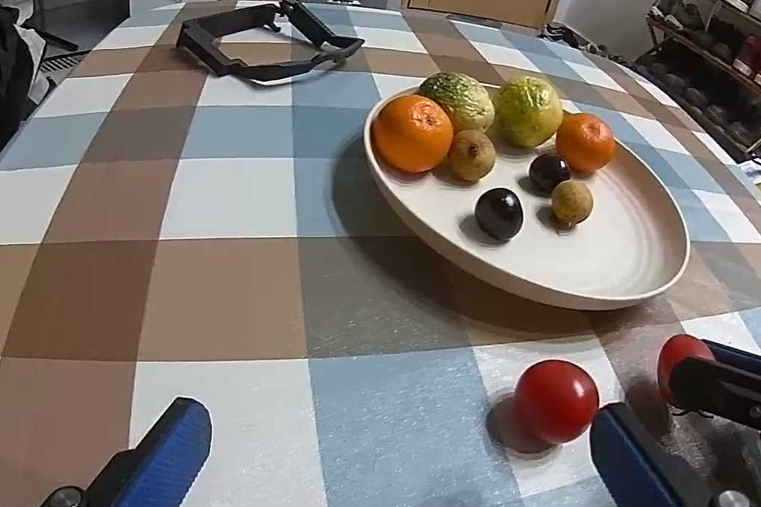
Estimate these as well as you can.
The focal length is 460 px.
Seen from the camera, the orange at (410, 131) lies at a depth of 0.22 m.
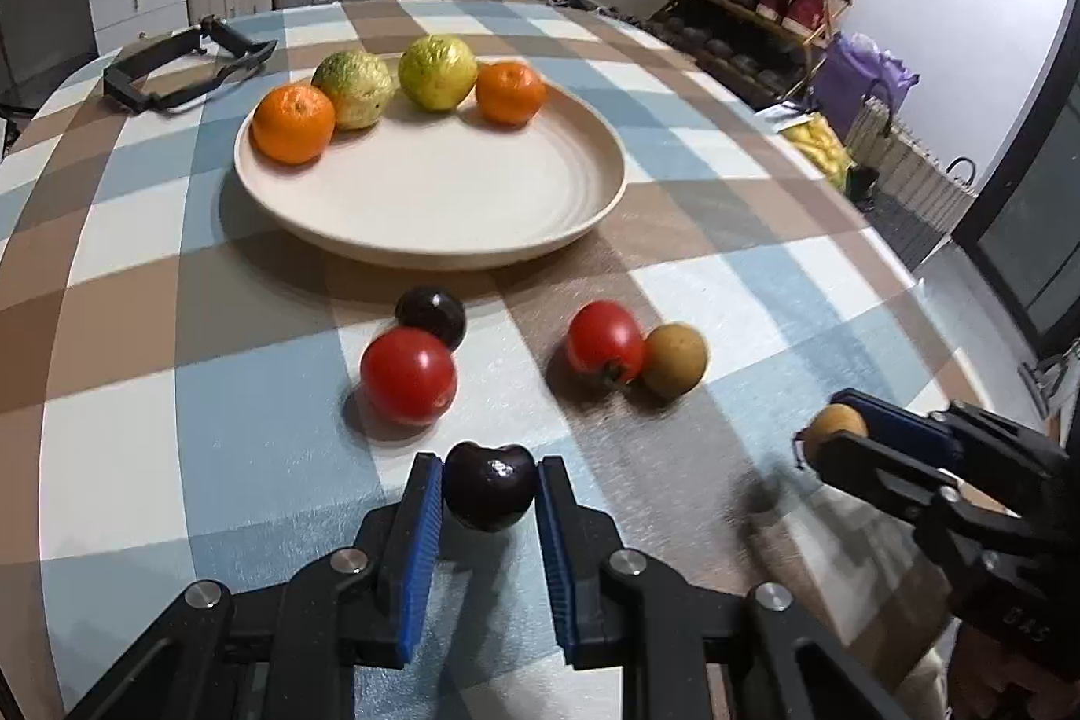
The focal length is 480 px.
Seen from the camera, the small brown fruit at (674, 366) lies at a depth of 0.16 m.
